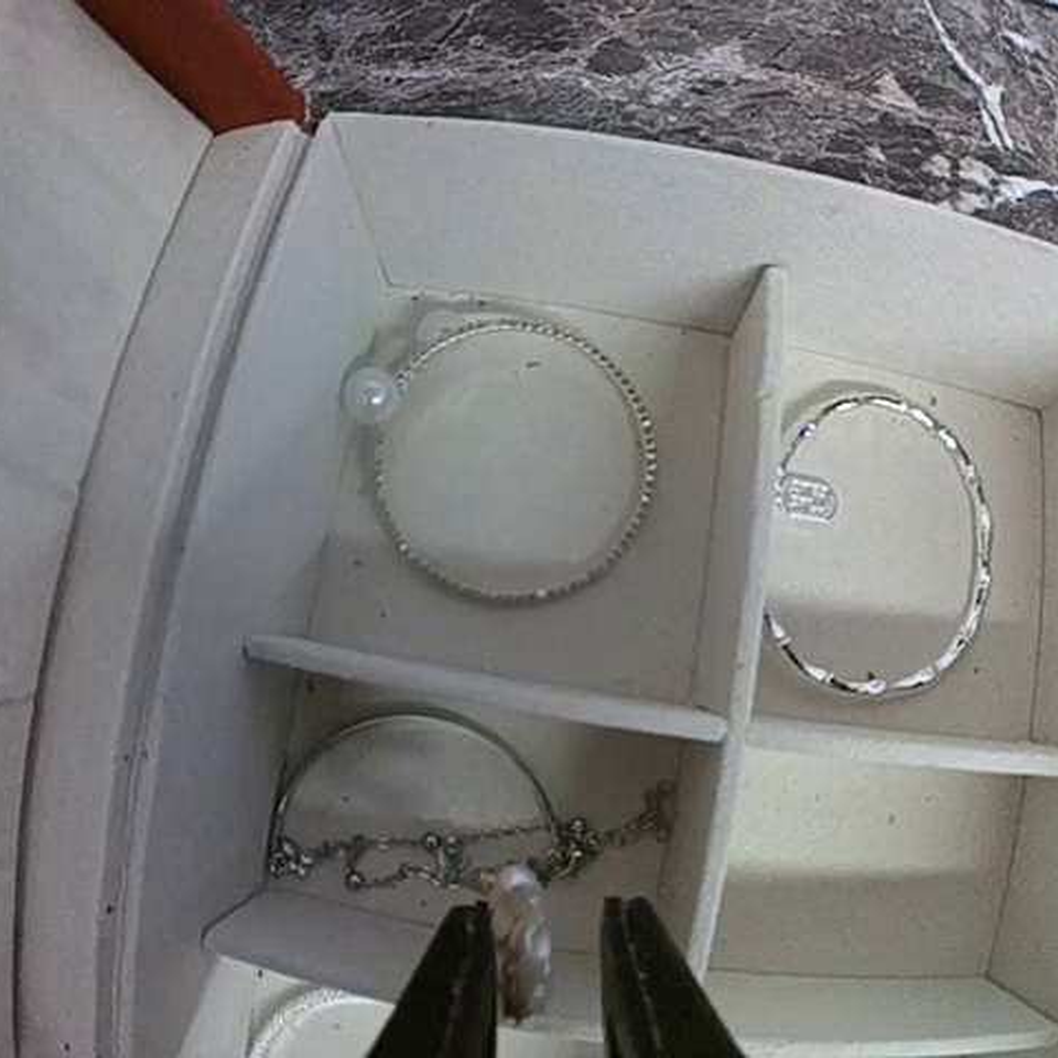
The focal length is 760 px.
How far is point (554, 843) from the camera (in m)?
0.140
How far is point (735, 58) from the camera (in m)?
0.187
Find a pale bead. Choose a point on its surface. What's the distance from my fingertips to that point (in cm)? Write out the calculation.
Where the fingertips would meet: pixel (551, 933), depth: about 9.2 cm
Pale bead: pixel (366, 391), depth: about 14.5 cm
Ahead = object depth - fingertip depth = 14.5 - 9.2 = 5.3 cm
Right of the fingertips: about -3.5 cm
Down from the fingertips: about -8.2 cm
Straight-line distance = sqrt(ahead^2 + right^2 + down^2) = sqrt(5.3^2 + (-3.5)^2 + (-8.2)^2) = 10.4 cm
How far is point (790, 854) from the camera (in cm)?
13.9
